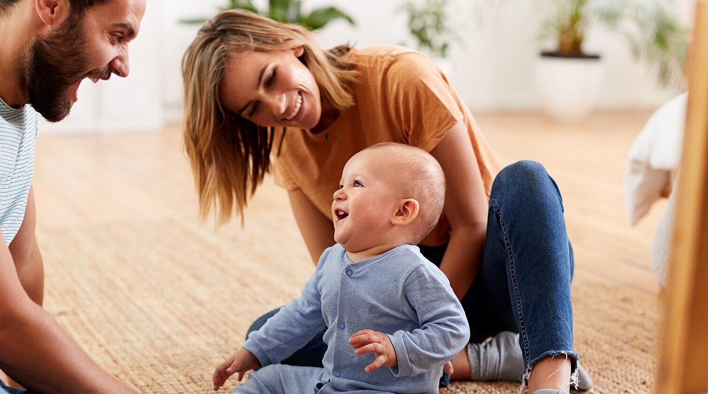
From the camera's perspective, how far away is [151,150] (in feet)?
13.1

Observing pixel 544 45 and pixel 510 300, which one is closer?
pixel 510 300

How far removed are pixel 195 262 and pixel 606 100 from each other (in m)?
3.93

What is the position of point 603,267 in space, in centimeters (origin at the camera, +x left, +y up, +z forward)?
(-65, -18, 227)

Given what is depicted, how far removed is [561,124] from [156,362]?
3.66m

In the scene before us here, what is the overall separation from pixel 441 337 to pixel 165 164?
2.71 meters

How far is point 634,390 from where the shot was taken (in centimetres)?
147

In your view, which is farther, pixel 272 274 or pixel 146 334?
pixel 272 274

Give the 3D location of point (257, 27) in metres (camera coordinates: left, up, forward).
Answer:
(0.15, 0.27, 1.42)

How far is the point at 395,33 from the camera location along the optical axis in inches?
199

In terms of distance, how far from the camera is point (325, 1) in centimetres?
491

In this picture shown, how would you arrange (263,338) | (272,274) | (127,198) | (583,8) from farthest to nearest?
(583,8)
(127,198)
(272,274)
(263,338)

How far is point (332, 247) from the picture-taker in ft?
4.36

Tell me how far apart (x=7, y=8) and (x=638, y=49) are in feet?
14.7

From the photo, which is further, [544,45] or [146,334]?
[544,45]

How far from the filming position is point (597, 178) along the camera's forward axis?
342cm

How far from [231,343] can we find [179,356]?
115 mm

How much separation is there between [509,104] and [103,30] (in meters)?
4.56

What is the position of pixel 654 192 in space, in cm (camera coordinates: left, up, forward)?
(-74, 1, 217)

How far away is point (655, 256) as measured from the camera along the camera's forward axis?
2.01 m

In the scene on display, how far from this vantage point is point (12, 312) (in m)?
0.94

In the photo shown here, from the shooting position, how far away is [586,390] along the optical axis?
1465 millimetres

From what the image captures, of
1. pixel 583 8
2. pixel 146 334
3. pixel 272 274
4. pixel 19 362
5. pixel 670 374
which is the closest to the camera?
pixel 670 374
